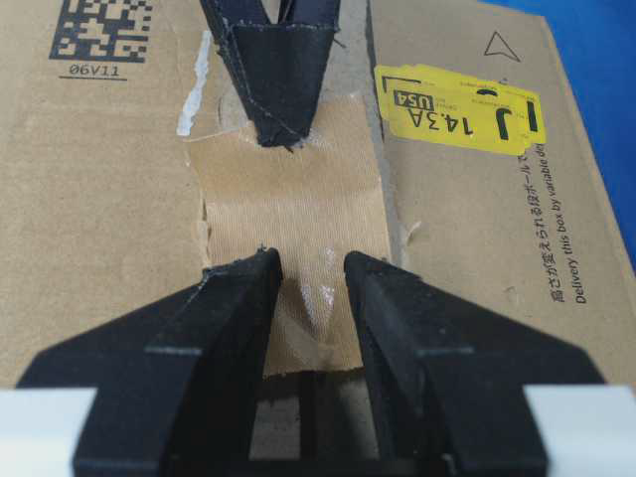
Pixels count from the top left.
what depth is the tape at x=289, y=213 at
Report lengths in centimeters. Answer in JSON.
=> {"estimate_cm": 18.1}
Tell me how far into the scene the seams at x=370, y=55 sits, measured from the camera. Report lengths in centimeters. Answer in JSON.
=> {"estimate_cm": 22.1}
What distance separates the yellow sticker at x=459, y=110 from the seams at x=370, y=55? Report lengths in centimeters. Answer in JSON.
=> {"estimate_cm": 3.6}
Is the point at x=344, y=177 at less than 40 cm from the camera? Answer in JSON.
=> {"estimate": true}
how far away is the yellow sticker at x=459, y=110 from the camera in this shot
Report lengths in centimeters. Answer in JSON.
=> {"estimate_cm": 21.8}
